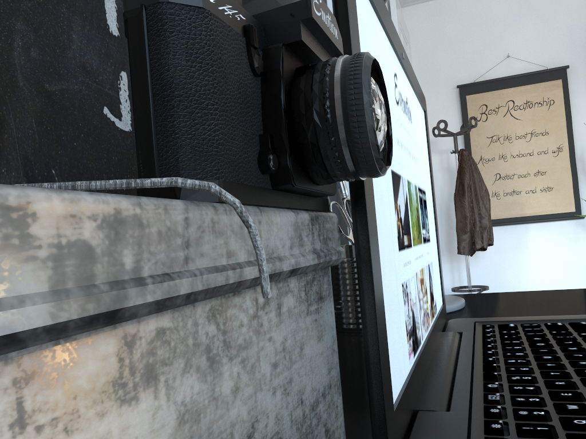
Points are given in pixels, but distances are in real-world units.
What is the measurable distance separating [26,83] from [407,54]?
10.9 feet

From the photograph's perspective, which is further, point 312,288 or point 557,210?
point 557,210

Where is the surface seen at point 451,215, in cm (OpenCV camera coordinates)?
(127, -10, 406)

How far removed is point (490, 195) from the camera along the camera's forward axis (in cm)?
393

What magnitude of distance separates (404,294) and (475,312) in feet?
1.69

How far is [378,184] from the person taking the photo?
0.30 m

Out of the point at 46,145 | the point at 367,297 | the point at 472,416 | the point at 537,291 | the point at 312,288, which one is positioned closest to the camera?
the point at 312,288

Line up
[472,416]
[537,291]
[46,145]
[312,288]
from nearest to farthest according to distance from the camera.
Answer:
1. [312,288]
2. [472,416]
3. [46,145]
4. [537,291]

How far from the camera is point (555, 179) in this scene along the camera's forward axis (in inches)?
148

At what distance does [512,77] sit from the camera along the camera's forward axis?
386 centimetres

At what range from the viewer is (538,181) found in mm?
3811

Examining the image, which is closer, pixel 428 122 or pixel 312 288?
pixel 312 288

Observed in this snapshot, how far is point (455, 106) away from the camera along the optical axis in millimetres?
4044

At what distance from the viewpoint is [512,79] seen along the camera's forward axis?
3865mm

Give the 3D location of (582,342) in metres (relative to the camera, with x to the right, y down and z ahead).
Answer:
(0.28, 0.11, 0.49)

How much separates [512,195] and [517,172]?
6.9 inches

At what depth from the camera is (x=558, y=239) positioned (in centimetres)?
380

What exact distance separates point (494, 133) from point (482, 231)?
35.3 inches

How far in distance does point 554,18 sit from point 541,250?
68.6 inches

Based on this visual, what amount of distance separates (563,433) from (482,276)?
3.94 metres

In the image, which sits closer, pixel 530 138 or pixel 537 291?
pixel 537 291

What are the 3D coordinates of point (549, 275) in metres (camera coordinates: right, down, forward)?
(1.93, 0.35, 3.82)

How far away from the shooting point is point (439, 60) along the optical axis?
4.08 metres
